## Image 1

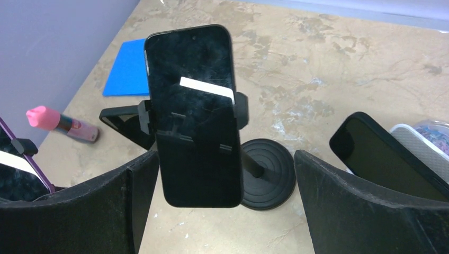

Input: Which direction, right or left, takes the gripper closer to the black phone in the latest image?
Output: right
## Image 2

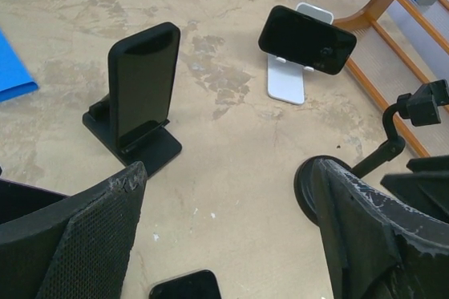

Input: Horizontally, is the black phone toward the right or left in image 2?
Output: right
